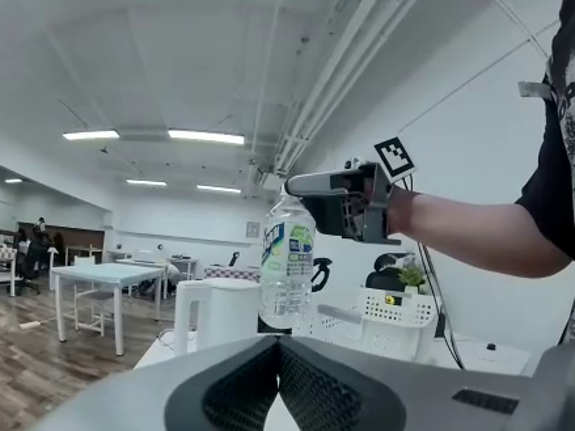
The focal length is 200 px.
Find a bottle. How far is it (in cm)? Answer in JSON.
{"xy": [286, 273], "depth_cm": 23.9}
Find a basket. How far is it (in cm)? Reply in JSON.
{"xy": [390, 324], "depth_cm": 24.1}
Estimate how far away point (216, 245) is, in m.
5.979
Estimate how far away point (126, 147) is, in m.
4.089
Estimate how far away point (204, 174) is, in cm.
559.8
